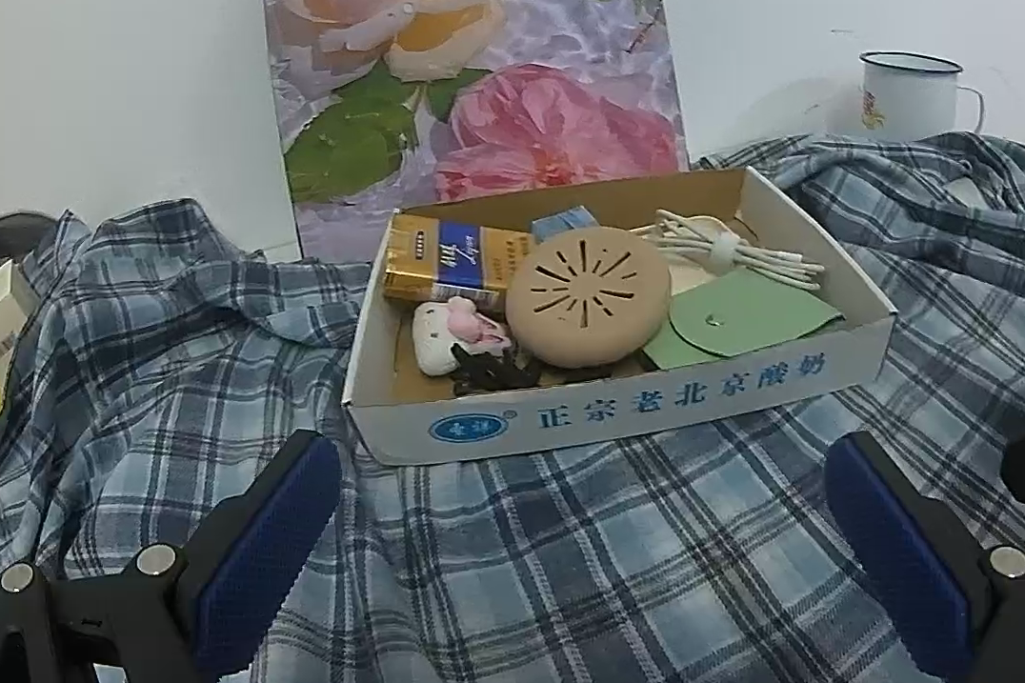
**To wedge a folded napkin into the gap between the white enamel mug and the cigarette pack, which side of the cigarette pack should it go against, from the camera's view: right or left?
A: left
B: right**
B: right

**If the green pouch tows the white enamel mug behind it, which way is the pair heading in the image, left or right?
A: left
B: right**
A: left

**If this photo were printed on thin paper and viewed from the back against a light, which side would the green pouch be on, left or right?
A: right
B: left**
B: left

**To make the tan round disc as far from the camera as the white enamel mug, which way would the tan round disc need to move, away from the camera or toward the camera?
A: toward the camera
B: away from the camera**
B: away from the camera

